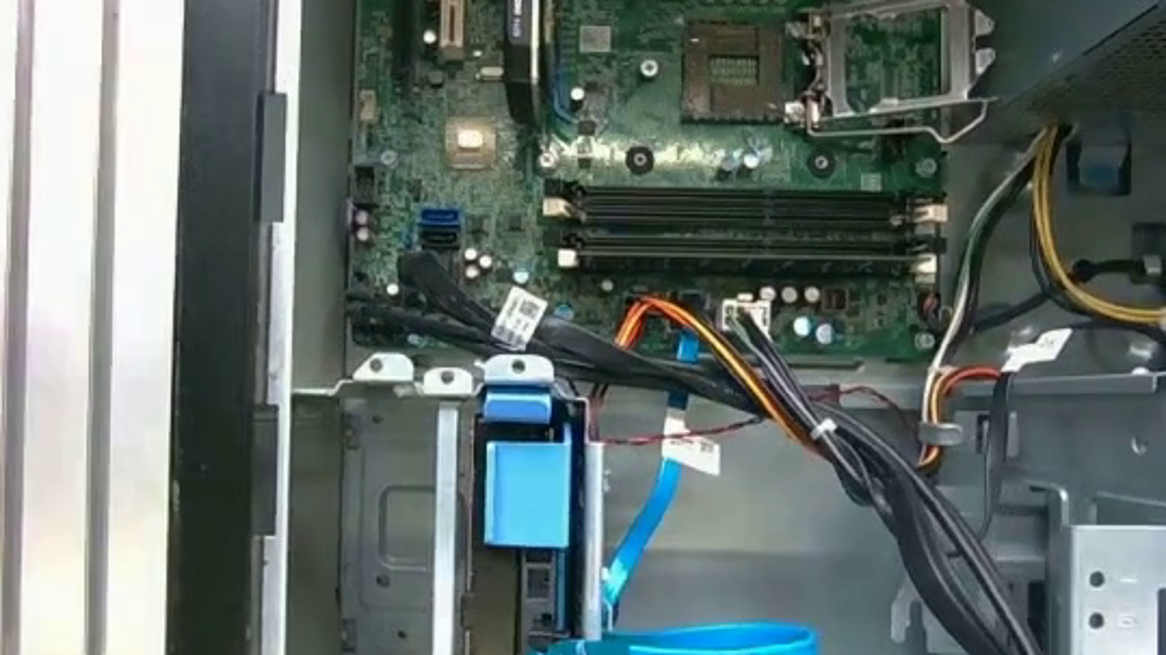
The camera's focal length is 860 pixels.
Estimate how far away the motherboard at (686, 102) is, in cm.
34.7
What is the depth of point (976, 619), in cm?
24.5
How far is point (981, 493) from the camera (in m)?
0.299
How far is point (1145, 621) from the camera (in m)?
0.205
